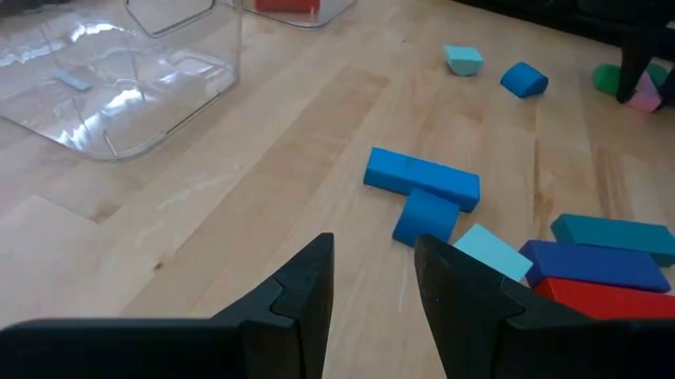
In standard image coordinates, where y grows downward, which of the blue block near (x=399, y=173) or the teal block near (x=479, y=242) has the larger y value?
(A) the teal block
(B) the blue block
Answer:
(A)
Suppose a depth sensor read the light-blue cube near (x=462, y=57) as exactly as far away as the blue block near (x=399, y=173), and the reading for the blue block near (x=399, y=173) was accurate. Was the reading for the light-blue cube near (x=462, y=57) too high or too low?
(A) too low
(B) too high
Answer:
(A)
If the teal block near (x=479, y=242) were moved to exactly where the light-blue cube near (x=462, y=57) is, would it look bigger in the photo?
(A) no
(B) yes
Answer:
(A)
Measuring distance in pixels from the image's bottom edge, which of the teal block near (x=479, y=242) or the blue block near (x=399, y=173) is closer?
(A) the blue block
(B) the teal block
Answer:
(B)
